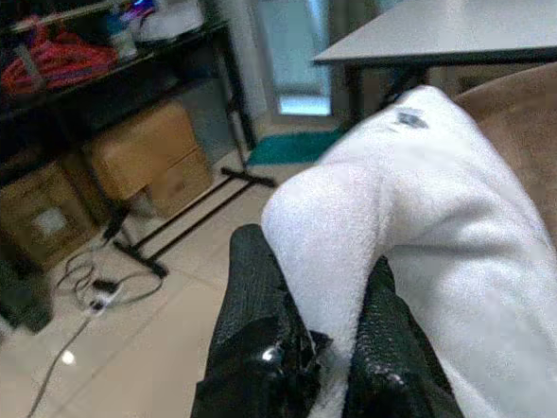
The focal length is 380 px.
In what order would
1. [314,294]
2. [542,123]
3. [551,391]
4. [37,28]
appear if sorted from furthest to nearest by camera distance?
1. [37,28]
2. [542,123]
3. [551,391]
4. [314,294]

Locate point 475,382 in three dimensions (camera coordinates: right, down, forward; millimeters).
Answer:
(49, 43, 97)

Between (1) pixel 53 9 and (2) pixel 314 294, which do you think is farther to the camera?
(1) pixel 53 9

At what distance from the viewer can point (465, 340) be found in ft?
0.326

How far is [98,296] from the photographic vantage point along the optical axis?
50.59 inches

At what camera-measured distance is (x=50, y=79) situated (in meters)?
1.117

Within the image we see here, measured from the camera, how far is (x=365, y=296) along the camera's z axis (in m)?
0.064

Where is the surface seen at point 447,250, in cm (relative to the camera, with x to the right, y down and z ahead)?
(4.6, 1.1, 10.4)

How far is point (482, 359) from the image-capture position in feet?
0.320

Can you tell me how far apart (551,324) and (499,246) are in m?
0.023

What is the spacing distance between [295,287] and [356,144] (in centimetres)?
9.3

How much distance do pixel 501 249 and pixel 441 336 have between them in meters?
0.029

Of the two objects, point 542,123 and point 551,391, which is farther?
point 542,123

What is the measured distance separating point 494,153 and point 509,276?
85mm

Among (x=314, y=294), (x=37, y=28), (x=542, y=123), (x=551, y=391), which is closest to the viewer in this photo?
(x=314, y=294)

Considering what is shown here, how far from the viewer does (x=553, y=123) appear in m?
0.476

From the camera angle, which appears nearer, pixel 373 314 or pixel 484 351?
pixel 373 314

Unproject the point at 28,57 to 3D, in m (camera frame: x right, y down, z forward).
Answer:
(-0.692, -0.420, 1.060)

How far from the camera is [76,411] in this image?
102.5 centimetres

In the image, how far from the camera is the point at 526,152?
48.0cm

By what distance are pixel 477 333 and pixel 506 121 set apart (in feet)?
1.576

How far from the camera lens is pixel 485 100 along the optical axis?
521mm
